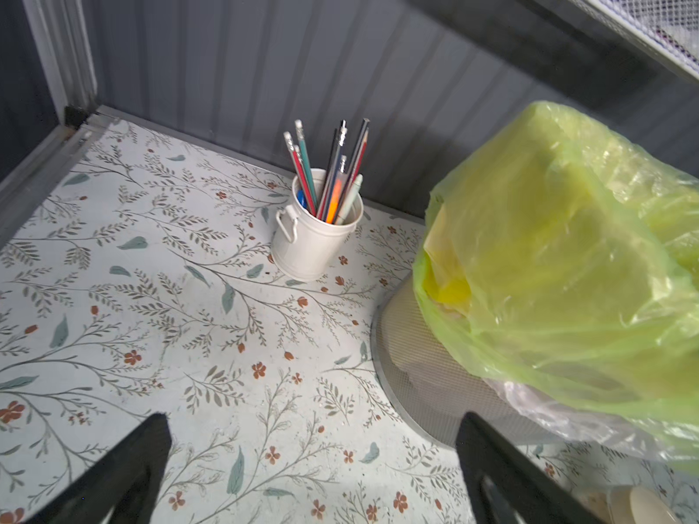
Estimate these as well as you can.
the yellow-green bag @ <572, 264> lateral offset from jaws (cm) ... 14.6 right
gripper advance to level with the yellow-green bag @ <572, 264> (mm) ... 83
